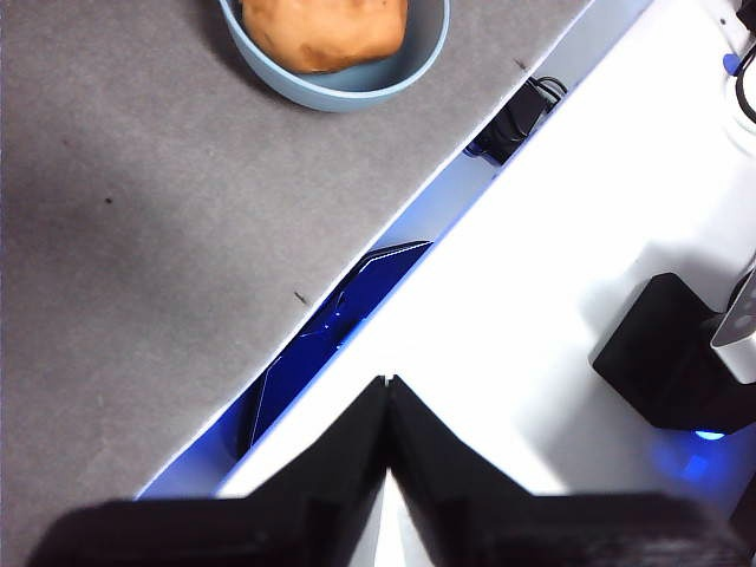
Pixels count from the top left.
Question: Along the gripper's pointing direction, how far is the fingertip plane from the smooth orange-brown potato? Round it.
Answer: 19 cm

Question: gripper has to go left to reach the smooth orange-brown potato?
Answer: yes

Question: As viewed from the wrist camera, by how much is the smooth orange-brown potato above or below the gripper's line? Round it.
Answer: 9 cm up

